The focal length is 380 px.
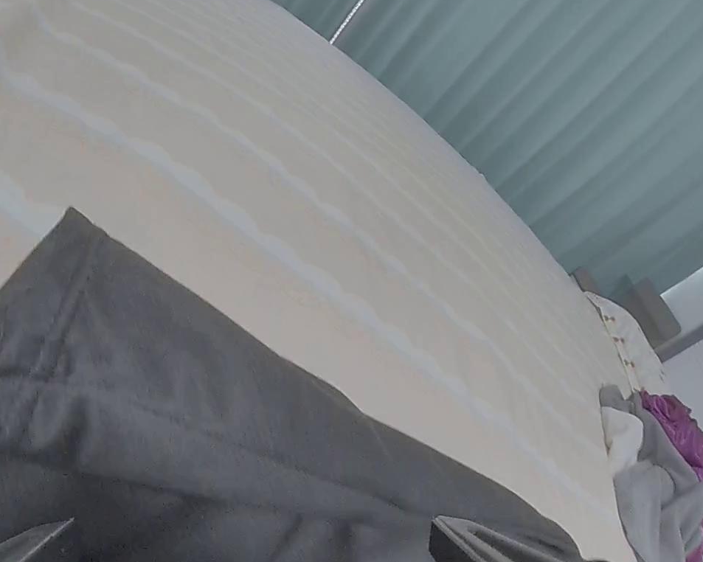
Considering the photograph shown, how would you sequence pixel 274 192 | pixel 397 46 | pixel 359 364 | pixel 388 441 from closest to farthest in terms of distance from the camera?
1. pixel 388 441
2. pixel 359 364
3. pixel 274 192
4. pixel 397 46

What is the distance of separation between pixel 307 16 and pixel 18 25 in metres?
1.275

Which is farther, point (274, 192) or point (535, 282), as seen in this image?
point (535, 282)

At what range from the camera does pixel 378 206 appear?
1.108 feet

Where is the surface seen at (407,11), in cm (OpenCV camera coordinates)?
(22.2, -89.4, 118.1)

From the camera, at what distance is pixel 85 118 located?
6.39 inches

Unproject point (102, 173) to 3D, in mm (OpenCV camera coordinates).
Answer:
(-108, -52, 147)

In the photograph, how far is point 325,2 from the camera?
1184mm

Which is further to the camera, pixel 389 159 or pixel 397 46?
pixel 397 46

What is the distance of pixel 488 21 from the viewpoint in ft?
3.836

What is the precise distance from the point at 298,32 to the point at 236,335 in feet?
2.722

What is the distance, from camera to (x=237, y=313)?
0.153 metres

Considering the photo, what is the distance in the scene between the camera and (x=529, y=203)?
4.983 feet

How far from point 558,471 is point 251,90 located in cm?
42.9

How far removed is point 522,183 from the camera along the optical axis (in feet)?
4.838

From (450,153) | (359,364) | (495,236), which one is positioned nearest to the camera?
(359,364)

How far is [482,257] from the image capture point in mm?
489

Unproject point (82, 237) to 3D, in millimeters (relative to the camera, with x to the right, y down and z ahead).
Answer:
(-96, -19, 117)

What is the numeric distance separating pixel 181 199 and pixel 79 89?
100 millimetres

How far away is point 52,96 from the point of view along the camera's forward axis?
15.6 centimetres

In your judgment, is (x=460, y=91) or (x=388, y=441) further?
(x=460, y=91)

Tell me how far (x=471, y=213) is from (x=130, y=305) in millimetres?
572

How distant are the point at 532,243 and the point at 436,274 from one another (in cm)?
74.4
